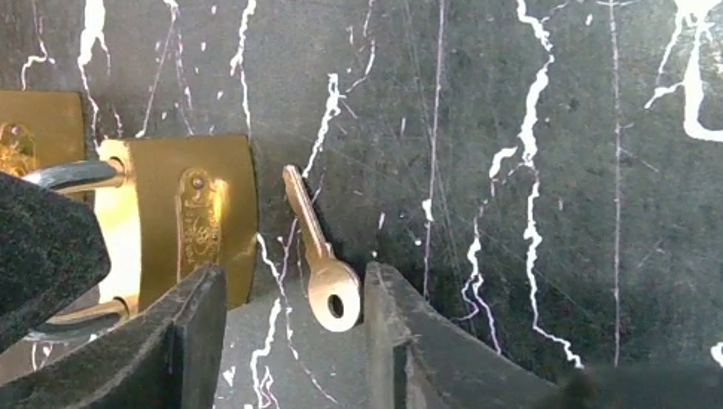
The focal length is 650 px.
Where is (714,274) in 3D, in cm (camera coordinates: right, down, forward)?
(6.2, 1.2, 11.6)

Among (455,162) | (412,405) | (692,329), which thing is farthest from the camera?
(455,162)

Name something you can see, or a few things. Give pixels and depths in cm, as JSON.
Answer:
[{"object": "single silver key", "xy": [322, 265], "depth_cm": 16.2}]

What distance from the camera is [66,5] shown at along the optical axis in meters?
0.212

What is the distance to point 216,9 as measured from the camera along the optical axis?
0.174 metres

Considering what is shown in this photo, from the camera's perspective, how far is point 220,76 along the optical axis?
0.176 metres

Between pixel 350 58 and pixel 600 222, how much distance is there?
6.7 cm

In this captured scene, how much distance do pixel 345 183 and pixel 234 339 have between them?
62 mm

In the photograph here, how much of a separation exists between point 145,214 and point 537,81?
8.9 cm

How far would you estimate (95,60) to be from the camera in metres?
0.207

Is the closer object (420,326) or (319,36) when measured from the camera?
(420,326)

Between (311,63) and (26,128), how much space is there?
0.102 metres

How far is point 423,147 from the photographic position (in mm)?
144

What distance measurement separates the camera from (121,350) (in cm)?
9.2

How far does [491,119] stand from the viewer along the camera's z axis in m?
0.135

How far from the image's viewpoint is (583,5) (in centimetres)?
12.2

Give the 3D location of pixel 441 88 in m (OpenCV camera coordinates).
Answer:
(0.017, -0.025, 0.140)

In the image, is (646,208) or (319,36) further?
(319,36)
